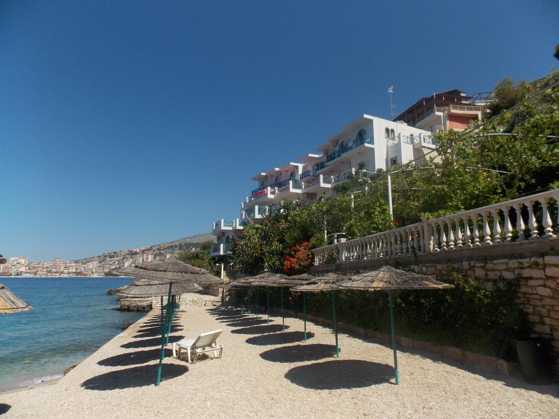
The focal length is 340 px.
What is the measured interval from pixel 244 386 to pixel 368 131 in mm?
27425

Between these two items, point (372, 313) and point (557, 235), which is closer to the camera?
point (557, 235)

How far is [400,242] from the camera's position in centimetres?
1103

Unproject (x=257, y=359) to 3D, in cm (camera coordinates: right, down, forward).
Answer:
(-58, 396, 895)

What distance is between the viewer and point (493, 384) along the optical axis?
5973 mm

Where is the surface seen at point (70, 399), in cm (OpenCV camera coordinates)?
(-403, 367, 656)

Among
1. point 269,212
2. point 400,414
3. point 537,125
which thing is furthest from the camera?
point 269,212

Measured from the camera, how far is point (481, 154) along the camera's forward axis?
1180 cm

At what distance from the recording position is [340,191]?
93.9ft

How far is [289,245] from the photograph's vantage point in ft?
70.6

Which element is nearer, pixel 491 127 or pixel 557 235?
pixel 557 235

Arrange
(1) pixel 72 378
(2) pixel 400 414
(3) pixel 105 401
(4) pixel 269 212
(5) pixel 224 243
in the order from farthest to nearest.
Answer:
(5) pixel 224 243
(4) pixel 269 212
(1) pixel 72 378
(3) pixel 105 401
(2) pixel 400 414

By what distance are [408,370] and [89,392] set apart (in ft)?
21.7

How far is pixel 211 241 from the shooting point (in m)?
65.0

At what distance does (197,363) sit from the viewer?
29.7ft

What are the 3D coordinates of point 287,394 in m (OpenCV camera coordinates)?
(0.14, 3.37, 6.20)

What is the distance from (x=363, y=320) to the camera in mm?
11391

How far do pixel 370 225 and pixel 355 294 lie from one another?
4.04 meters

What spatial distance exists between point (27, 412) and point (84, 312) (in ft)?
128

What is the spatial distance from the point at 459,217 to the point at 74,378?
9.91 metres

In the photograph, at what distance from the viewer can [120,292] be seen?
11.4m

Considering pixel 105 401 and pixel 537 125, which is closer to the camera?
pixel 105 401

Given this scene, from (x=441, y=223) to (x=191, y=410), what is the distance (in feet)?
23.2
